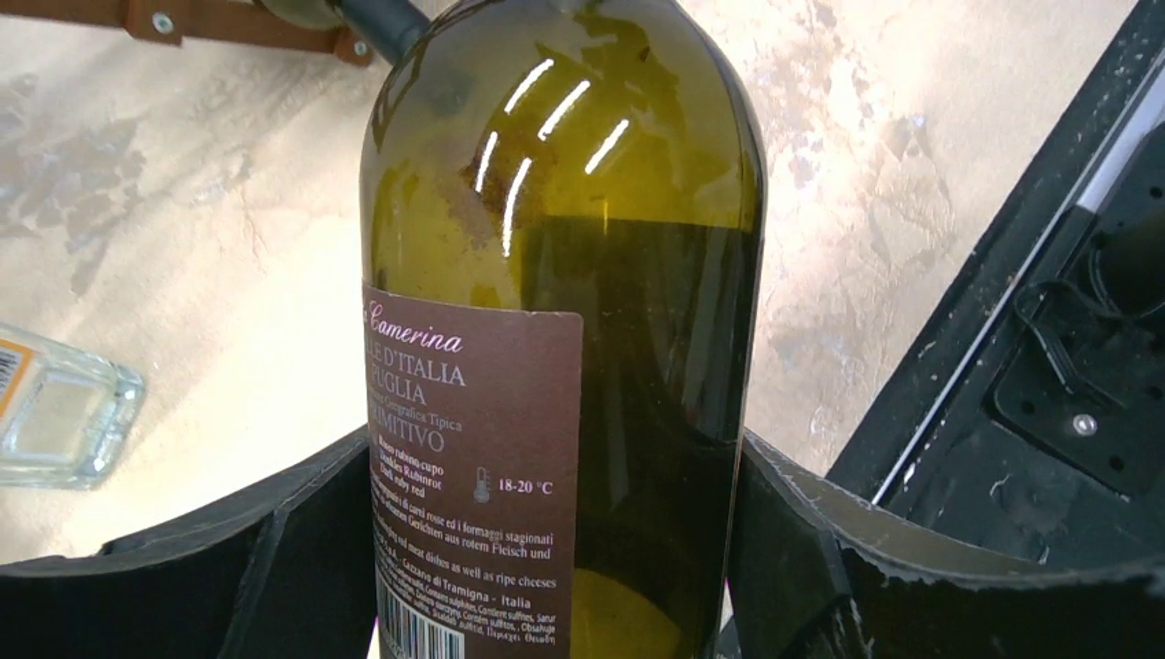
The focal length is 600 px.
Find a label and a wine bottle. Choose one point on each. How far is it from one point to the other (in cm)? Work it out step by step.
Label: pixel (474, 370), depth ≈ 8.3 cm
Wine bottle: pixel (563, 164), depth ≈ 7.9 cm
Gap across the image ≈ 3.1 cm
Depth gap = 8.3 - 7.9 = 0.4 cm
Total distance = √(gap across the image² + depth gap²) = √(3.1² + 0.4²) = 3.1 cm
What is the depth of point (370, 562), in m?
0.12
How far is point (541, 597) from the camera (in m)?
0.09
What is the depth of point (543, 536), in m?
0.09
